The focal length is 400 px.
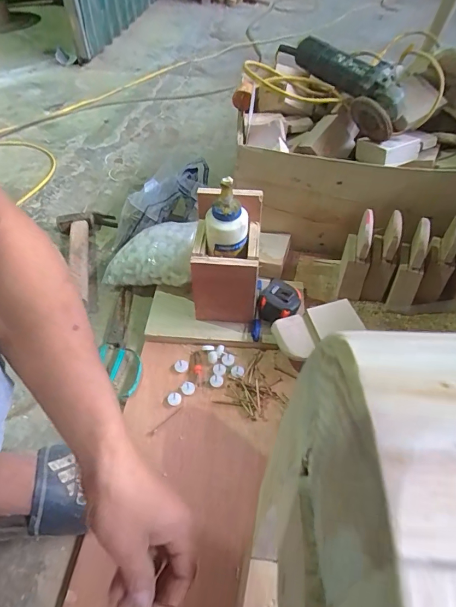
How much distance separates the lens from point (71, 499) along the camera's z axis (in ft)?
1.506

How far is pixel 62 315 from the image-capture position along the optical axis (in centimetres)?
33.7

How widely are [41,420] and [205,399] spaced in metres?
0.242

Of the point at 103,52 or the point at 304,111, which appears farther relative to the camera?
the point at 103,52

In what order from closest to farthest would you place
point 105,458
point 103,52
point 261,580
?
1. point 261,580
2. point 105,458
3. point 103,52

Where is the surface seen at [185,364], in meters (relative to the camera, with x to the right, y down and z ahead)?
(-0.066, 0.095, 0.613)

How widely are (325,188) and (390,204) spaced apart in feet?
0.429

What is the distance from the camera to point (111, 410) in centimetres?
33.6

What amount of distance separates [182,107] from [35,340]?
1.156 m

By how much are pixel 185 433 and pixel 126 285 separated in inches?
12.31

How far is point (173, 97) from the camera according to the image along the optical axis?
133.0cm

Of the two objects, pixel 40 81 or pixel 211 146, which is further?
pixel 40 81

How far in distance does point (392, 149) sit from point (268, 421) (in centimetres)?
51.7

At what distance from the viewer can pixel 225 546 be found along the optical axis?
46.3 centimetres

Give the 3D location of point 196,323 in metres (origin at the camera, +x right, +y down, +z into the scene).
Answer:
(-0.052, 0.034, 0.658)

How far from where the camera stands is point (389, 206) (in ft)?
2.343

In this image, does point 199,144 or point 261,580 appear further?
point 199,144

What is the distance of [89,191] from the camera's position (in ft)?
3.132

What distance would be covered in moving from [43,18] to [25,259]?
86.48 inches

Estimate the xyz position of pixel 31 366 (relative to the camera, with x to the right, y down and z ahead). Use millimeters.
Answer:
(-166, 53, 336)

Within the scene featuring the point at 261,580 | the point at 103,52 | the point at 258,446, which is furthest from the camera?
the point at 103,52

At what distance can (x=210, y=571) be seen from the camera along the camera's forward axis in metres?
0.447

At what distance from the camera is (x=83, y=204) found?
917mm
